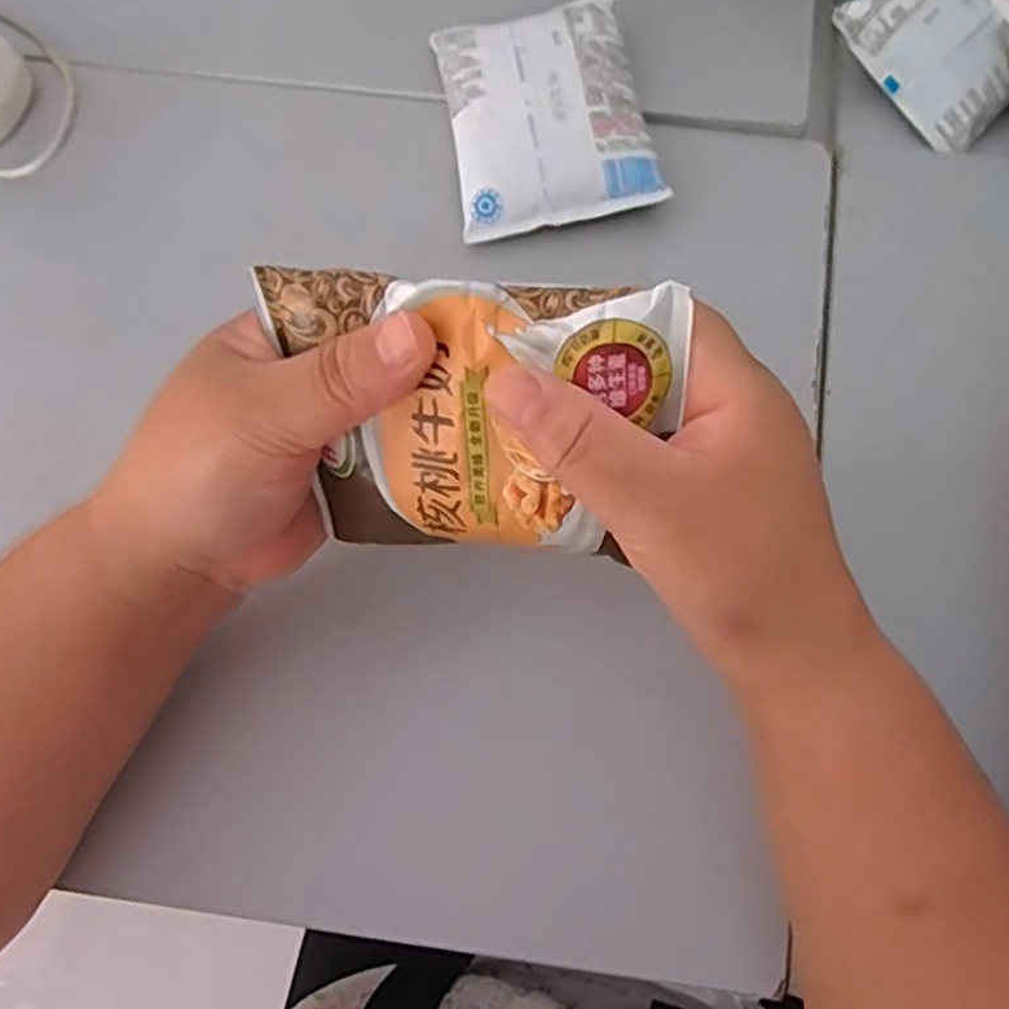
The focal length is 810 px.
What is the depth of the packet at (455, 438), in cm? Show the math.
Endpoints: (259, 317), (693, 334)
Actual size ≈ 13.6 cm
Size in pixels = sqrt((693 - 259)^2 + (334 - 317)^2) = 434 px
Distance from the camera = focal length * actual size / size in pixels = 810 * 13.6 / 434 = 25.4 cm
